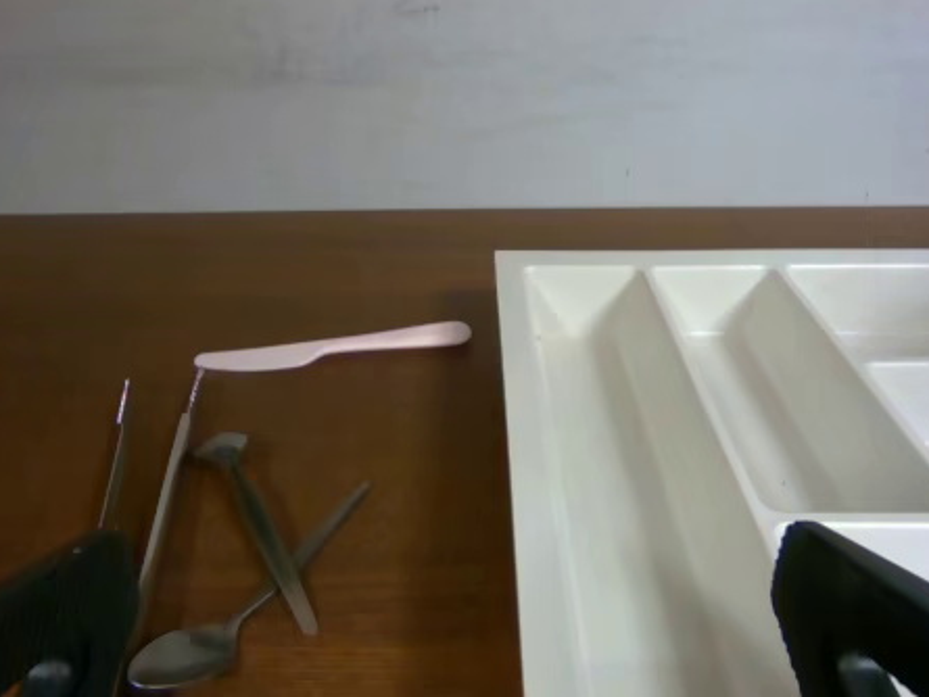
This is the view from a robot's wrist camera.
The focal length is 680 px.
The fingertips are 16.9 centimeters off the work surface.
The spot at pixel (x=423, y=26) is 15.7 centimeters above the work surface.
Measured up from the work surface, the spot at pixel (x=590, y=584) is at 0.0 centimeters.
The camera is 24.8 centimeters above the work surface.
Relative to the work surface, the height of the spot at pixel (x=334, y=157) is 4.9 centimeters.
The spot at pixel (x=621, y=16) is 16.3 centimeters above the work surface.
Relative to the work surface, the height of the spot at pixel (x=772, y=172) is 3.0 centimeters.
